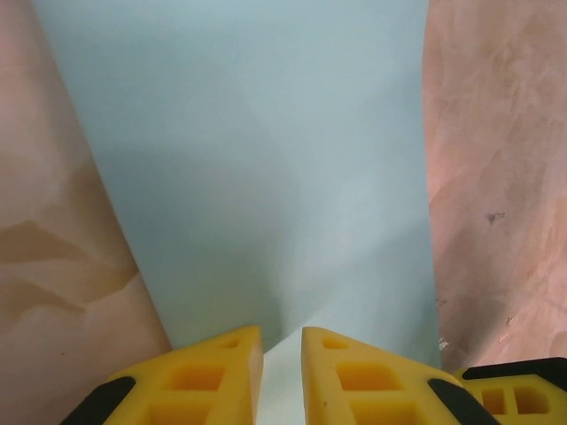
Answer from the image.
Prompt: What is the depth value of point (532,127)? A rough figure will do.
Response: Estimated at 169 mm.

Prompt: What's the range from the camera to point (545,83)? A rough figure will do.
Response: The depth is 169 mm.

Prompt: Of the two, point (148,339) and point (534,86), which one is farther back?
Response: Point (534,86) is further away.

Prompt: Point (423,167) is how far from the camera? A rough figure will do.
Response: Looks like 124 mm.

